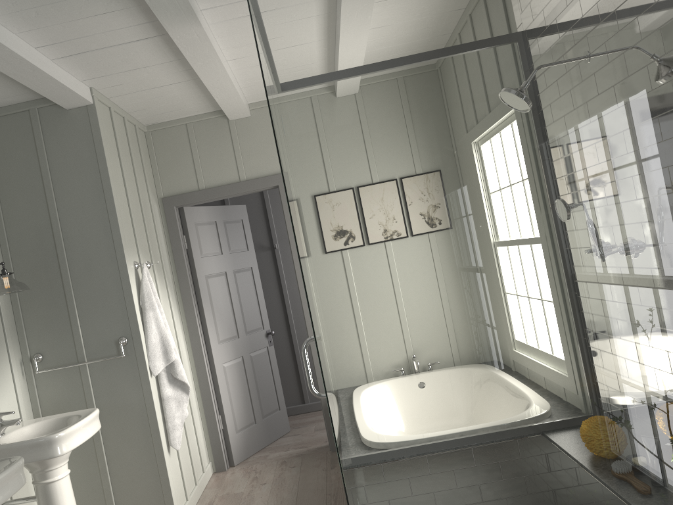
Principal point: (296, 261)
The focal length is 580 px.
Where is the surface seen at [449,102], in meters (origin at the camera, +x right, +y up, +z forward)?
(0.43, 0.44, 1.62)

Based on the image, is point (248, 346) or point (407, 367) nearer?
point (407, 367)

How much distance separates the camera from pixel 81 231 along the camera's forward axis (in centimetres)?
358

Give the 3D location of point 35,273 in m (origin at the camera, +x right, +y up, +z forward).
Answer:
(-1.61, -0.08, 3.60)

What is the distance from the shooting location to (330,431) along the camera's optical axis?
4499 millimetres

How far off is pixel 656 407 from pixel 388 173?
98 centimetres

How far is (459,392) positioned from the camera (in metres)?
1.62

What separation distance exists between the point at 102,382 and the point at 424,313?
2563 millimetres

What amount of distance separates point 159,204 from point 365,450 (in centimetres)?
335

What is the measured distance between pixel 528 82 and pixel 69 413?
114 inches

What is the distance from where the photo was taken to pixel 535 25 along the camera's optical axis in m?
1.61

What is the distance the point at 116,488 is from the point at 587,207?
10.3 ft

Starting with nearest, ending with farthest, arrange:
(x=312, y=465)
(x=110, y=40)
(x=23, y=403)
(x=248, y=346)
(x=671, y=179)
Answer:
(x=671, y=179), (x=110, y=40), (x=23, y=403), (x=312, y=465), (x=248, y=346)

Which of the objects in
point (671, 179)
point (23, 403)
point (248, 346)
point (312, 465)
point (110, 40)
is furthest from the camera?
point (248, 346)

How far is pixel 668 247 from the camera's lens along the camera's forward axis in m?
1.59

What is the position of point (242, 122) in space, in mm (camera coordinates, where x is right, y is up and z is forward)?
(-419, 1089, 4552)

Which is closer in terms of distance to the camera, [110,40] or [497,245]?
[497,245]

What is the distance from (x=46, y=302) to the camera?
11.8ft

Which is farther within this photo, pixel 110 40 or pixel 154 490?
pixel 154 490

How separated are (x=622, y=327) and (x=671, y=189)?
0.40 meters

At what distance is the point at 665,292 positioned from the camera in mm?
1591

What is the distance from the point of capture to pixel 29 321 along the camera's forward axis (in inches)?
142

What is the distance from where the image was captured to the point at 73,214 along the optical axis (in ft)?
11.7
